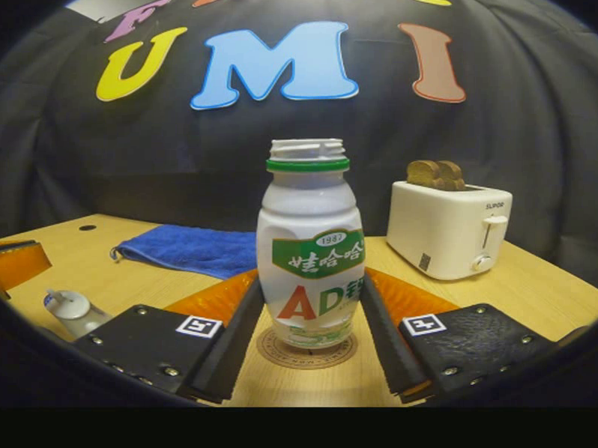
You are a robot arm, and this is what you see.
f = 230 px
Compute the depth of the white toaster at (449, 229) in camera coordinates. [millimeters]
241 mm
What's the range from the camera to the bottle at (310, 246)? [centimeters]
9.9 cm
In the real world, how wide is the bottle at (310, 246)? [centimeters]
5.5 cm
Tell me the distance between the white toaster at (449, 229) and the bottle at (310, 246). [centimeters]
24.2 cm
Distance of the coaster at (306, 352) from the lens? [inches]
5.7 in
